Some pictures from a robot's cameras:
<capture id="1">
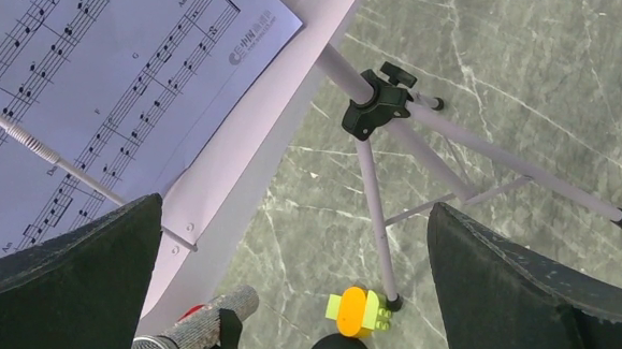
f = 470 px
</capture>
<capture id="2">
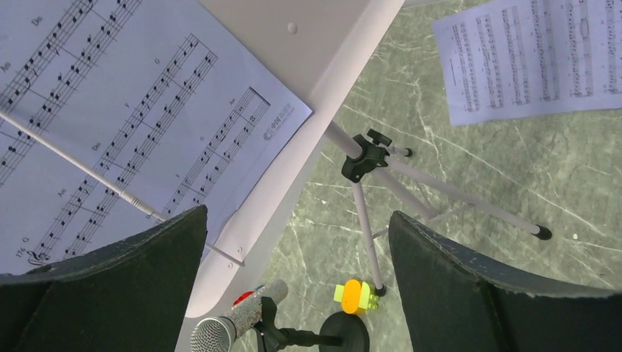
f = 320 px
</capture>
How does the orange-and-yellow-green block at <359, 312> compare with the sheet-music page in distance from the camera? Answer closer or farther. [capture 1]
farther
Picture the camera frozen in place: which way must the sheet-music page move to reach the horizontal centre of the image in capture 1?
right
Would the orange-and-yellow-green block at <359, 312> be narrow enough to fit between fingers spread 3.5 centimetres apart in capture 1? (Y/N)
N
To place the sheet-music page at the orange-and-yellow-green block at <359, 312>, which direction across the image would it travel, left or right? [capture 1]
right
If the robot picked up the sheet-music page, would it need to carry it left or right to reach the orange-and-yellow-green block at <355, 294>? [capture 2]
right
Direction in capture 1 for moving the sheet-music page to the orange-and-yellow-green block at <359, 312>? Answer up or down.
down
